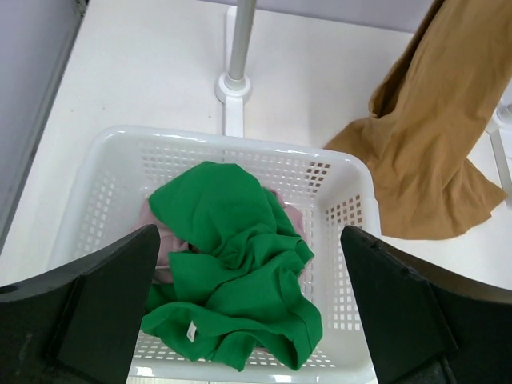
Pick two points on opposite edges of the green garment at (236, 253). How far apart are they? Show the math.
Actual size ≈ 20.5 cm
Opposite edges: (229, 366), (242, 168)
Size in the image = √((242 - 229)² + (366 - 168)²) = 198 px
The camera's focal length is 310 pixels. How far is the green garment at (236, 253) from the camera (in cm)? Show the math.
Depth = focal length × actual size / size in the image = 310 × 20.5 / 198 = 32.1 cm
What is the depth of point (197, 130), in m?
0.511
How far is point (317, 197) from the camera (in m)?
0.468
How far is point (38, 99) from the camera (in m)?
0.514
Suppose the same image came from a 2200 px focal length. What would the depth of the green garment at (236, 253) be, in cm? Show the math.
Depth = focal length × actual size / size in the image = 2200 × 20.5 / 198 = 227.8 cm
